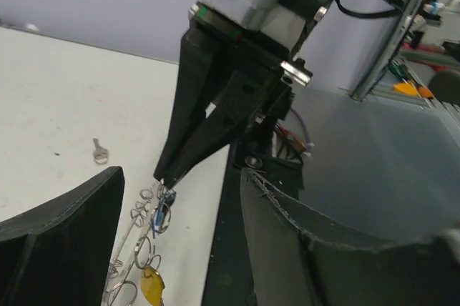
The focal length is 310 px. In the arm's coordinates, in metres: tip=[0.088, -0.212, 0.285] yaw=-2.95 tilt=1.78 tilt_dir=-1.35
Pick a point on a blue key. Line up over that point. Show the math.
Blue key: at (160, 213)
Spot straight below the gripper: below the image
Gap right in the image ≈ -0.007 m
Gap up in the image ≈ 0.034 m
Image right, in the arm's axes = (cos(yaw), sin(yaw)) = (cos(-2.95), sin(-2.95)) = (-0.982, -0.190)
Image up, in the arm's axes = (-sin(yaw), cos(yaw)) = (0.190, -0.982)
Move = gap right × image right + gap up × image up = -0.007 × (-0.982, -0.190) + 0.034 × (0.190, -0.982) = (0.013, -0.032) m
New position = tip + move = (0.088, -0.212) + (0.013, -0.032) = (0.101, -0.244) m
Length of the move = √(0.013² + (-0.032)²) = 0.035 m
Already lined up (within 0.02 m)? 0.035 ≥ 0.02, so no
